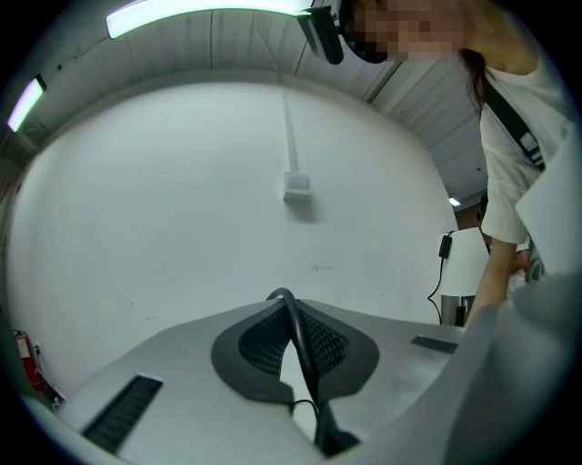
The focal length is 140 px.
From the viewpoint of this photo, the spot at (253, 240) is 374 mm away.
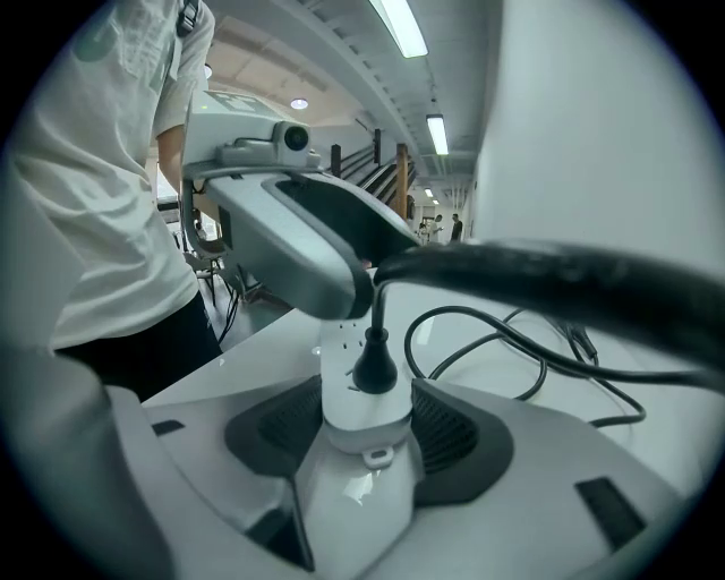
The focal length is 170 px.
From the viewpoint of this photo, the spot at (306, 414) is 59 mm away.
